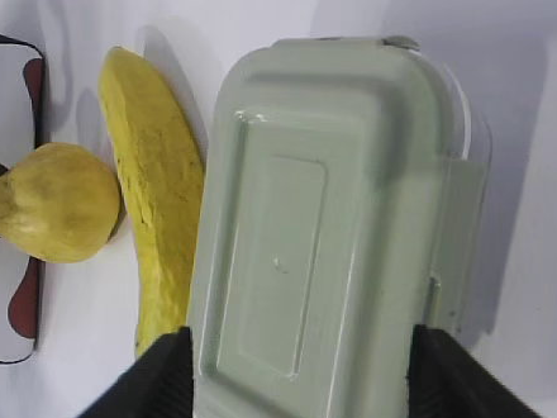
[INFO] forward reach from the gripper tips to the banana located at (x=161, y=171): 8.0 in
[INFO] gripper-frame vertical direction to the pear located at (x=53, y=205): Down
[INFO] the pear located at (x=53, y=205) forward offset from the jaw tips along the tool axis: 9.3 in
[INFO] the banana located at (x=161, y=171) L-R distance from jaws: Left 2.6 in
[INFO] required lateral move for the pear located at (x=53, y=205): Left
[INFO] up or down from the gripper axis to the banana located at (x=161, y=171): Down
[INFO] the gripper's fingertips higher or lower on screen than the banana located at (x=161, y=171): Lower
